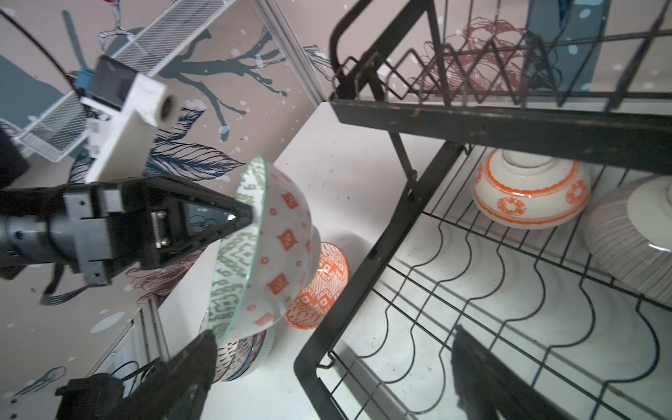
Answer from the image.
Operator: Suppose a fan blew on the dish rack at x=453, y=274 from the side that faces the centre of the picture. Which way would it get pushed, left or right?
Robot: right
Operator: Were the dish rack at x=453, y=274 exchanged with an item placed at the very middle of the picture, in which direction, left or right, would the item be carried?
Robot: right
